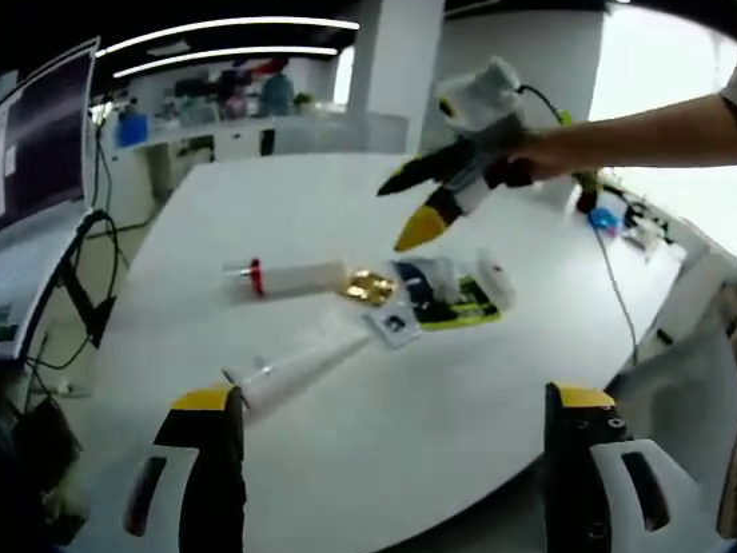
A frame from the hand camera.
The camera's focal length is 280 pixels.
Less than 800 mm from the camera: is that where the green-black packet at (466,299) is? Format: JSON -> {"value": true}
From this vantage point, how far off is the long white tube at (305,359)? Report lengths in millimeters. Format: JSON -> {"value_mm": 257}
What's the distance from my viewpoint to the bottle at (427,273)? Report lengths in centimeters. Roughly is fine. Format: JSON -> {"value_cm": 41}
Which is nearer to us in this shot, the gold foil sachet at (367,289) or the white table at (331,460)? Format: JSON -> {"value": "white table"}
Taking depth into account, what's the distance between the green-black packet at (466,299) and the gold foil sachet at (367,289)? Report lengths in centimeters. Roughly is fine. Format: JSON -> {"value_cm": 13}
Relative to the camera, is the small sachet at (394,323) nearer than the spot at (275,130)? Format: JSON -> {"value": true}
